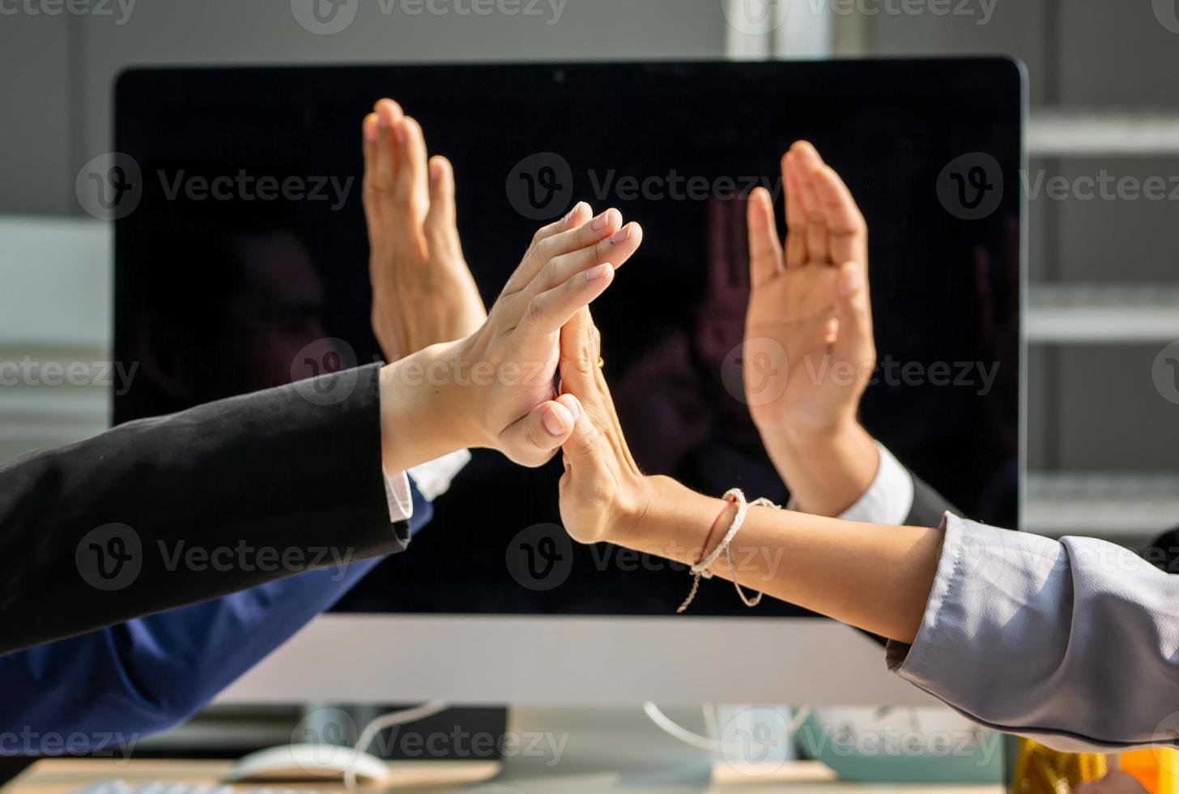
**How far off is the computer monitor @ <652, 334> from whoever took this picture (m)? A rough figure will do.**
0.99 meters.

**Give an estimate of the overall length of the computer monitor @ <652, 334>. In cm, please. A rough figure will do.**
60 centimeters.

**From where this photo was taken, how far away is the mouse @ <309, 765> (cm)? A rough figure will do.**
111 centimeters.

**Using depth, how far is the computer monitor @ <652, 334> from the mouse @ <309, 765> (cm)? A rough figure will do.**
42 centimeters.

